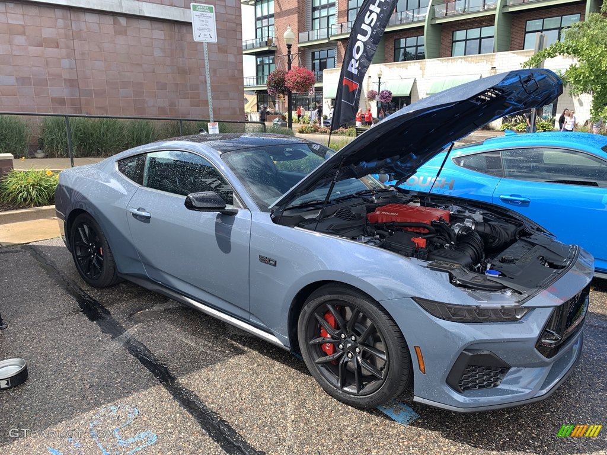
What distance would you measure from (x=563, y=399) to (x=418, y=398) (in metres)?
1.09

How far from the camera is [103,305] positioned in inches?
162

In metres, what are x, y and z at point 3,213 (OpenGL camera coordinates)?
(-4.81, 0.22, -7.15)

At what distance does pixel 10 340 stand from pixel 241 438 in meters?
2.25

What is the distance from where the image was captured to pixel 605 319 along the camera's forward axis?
380 centimetres

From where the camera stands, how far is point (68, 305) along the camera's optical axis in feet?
13.5

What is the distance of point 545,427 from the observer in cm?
250

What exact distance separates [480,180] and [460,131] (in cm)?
180

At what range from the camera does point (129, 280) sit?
4117mm

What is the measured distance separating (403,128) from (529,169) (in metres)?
2.57

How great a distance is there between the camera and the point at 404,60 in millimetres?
43219

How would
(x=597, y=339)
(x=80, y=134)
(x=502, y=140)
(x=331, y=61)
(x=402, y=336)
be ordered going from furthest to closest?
(x=331, y=61), (x=80, y=134), (x=502, y=140), (x=597, y=339), (x=402, y=336)

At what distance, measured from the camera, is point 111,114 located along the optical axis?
1303cm

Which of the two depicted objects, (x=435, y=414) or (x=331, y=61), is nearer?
(x=435, y=414)

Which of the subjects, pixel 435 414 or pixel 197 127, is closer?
pixel 435 414

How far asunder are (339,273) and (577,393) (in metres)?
1.76

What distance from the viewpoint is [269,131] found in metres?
13.3

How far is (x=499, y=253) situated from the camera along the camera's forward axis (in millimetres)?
3064

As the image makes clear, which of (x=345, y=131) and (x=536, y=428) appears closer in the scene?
(x=536, y=428)

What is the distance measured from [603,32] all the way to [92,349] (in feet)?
32.5

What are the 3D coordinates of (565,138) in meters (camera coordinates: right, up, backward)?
(2.77, 0.94, -4.71)

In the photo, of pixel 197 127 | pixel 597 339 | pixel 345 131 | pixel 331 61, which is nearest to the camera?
pixel 597 339

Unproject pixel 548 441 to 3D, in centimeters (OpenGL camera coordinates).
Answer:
(132, -115, -239)
